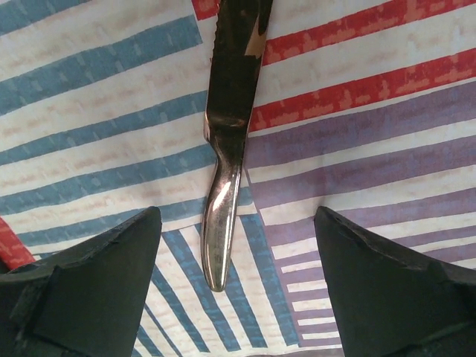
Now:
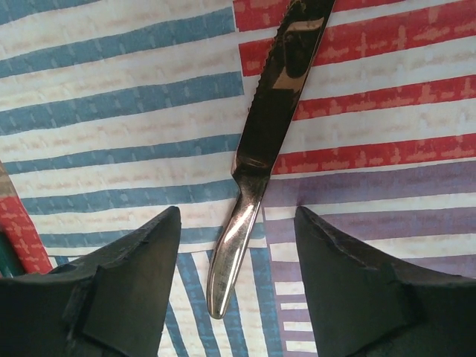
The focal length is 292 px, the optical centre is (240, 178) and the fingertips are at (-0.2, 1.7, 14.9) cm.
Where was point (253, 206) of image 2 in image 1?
[235, 170]
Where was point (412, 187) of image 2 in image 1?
[406, 123]
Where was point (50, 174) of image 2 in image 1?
[11, 168]
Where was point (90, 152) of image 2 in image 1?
[47, 138]
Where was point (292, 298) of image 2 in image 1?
[292, 260]
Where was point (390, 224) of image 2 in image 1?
[386, 168]
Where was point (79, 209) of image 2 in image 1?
[51, 202]
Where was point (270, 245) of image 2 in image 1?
[260, 210]
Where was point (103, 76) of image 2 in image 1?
[38, 46]
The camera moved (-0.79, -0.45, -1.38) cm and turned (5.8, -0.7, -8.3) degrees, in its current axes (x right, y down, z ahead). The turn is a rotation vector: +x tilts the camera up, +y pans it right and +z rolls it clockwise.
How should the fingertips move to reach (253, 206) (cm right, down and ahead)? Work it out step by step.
Match in image 1: (235, 170)
Lens distortion: small
Corrected for the turn = (235, 170) rotated by (-5.8, 0.7, 8.3) degrees = (238, 199)
Parallax in x = 238 - 253 = -15 px
Pixels from centre = 238 - 240 = -2 px
Depth = (focal length · move right - pixels from centre · move ahead) / parallax = (292 · (-0.79) - (-2) · (-1.38)) / (-15) = (-230.68 - 2.76) / (-15) = -233.44 / (-15) = 15.6 cm
Right of the camera = (x - centre x) · depth / focal length = (253 - 240) · 15.6 / 292 = 0.7 cm
Down from the camera = (y - centre y) · depth / focal length = (206 - 178) · 15.6 / 292 = 1.5 cm
Offset = (right, down, depth) - fingertips = (0.7, 1.5, 15.6) - (-0.2, 1.7, 14.9) = (0.9, -0.2, 0.7) cm
Is that point where the fingertips would close? maybe
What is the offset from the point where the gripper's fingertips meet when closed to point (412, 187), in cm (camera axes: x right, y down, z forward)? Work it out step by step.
Match in image 1: (406, 123)
Lens distortion: small
Corrected for the turn = (406, 123) rotated by (-5.8, 0.7, 8.3) degrees = (413, 177)
Parallax in y = 177 - 187 = -10 px
Pixels from centre = 177 - 178 = -1 px
Depth = (focal length · move down - pixels from centre · move ahead) / parallax = (292 · (-0.45) - (-1) · (-1.38)) / (-10) = (-131.4 - 1.38) / (-10) = -132.78 / (-10) = 13.3 cm
Right of the camera = (x - centre x) · depth / focal length = (412 - 240) · 13.3 / 292 = 7.8 cm
Down from the camera = (y - centre y) · depth / focal length = (187 - 178) · 13.3 / 292 = 0.4 cm
Offset = (right, down, depth) - fingertips = (7.8, 0.4, 13.3) - (-0.2, 1.7, 14.9) = (8.0, -1.3, -1.6) cm
Is that point where the fingertips would close? no
